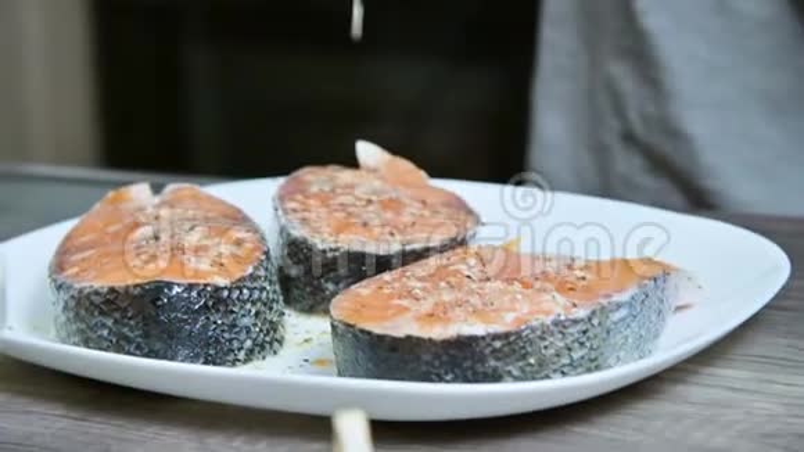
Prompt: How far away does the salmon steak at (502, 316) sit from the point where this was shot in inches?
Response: 26.5 in

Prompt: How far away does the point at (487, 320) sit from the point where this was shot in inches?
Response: 26.4 in

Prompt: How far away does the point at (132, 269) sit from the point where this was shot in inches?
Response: 28.0 in

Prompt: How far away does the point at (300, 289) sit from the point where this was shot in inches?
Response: 31.7 in

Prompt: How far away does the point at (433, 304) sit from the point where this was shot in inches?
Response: 27.1 in

